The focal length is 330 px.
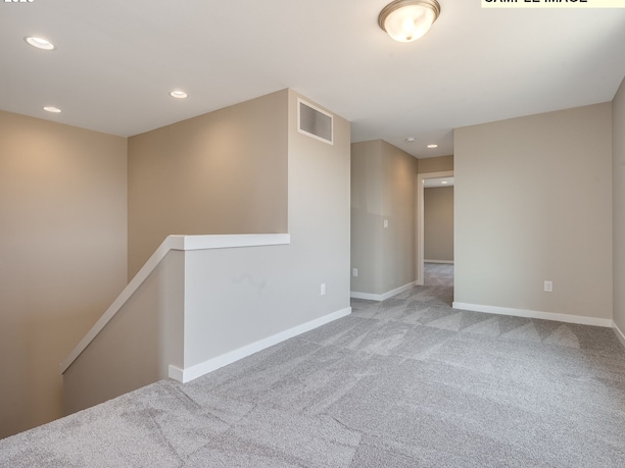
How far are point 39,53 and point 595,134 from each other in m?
5.18

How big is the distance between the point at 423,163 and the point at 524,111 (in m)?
2.56

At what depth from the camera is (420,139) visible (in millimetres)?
4898

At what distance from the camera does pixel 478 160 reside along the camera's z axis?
4.16 meters

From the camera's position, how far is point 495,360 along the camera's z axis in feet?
8.45

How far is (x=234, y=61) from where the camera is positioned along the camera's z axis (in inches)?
103

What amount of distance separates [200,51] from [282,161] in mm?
1104

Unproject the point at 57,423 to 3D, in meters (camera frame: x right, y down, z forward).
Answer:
(-1.32, 0.98, 1.72)

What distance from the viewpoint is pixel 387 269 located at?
5064 mm

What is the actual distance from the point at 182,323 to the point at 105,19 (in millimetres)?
2020

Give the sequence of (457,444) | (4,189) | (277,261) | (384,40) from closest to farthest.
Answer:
1. (457,444)
2. (384,40)
3. (277,261)
4. (4,189)

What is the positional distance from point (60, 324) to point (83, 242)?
105 centimetres

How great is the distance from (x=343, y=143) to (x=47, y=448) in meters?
3.58

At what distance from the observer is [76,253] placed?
4.27m

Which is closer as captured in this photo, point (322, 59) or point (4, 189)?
point (322, 59)

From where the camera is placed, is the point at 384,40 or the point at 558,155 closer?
the point at 384,40

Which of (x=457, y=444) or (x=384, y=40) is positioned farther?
(x=384, y=40)

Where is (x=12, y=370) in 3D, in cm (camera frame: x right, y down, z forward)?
(-335, 153, 371)

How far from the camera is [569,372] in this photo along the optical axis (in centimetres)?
233

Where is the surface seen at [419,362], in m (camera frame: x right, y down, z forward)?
(0.82, 0.99, 2.53)

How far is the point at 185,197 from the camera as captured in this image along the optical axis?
13.4 feet

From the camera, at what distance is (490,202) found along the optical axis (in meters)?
4.10

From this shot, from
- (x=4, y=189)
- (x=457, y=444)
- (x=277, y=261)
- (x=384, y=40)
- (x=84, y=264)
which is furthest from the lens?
(x=84, y=264)
